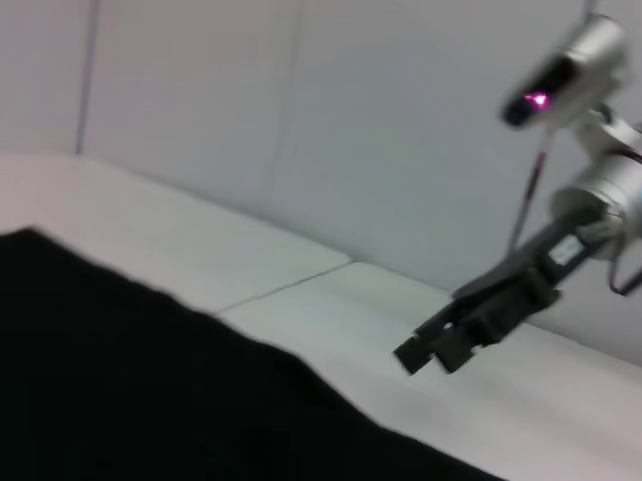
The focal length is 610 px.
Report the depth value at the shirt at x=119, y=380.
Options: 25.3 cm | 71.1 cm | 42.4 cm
42.4 cm

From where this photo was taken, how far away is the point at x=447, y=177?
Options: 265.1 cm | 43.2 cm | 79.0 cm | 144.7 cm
79.0 cm

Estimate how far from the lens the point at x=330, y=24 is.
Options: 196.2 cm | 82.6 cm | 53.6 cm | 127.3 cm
82.6 cm

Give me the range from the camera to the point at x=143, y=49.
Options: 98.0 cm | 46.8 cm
98.0 cm

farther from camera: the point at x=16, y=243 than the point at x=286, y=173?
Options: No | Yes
No

